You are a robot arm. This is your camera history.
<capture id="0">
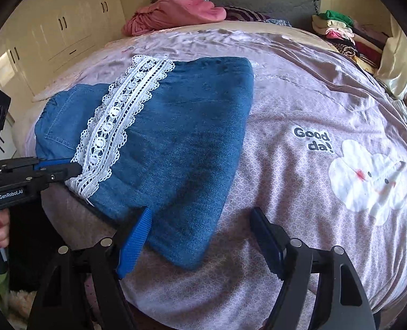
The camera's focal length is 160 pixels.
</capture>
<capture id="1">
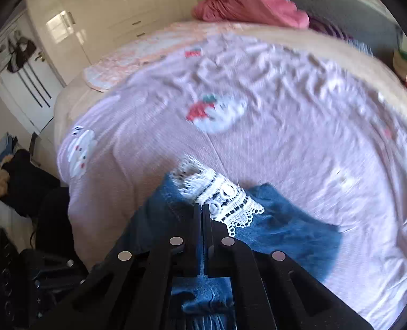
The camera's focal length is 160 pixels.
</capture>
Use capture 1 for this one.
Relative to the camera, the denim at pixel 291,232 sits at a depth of five inches.
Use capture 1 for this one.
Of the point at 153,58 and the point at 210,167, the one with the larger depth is the point at 153,58.
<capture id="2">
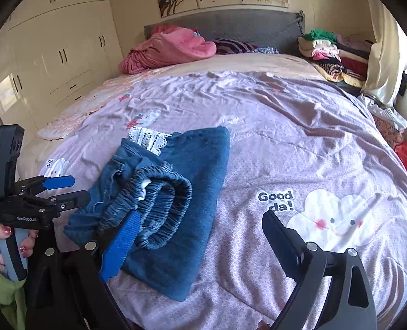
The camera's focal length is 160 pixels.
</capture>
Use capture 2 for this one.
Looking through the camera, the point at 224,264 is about six inches away.
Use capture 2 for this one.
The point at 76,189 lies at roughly ten inches from the camera.
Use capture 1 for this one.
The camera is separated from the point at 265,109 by nine inches.
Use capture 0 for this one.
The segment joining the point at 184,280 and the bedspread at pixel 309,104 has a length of nine inches.
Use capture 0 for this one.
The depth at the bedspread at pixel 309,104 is six inches.
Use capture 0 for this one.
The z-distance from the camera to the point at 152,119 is six inches.
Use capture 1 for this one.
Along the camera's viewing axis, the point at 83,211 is eight inches out.
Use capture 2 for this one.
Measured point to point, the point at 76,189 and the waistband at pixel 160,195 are eight inches apart.
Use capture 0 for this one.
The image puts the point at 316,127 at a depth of six inches.
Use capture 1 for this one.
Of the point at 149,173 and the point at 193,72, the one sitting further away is the point at 193,72.
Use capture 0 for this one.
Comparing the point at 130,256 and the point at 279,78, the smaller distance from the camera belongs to the point at 130,256.
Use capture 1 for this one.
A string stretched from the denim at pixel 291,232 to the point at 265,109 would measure seven inches.
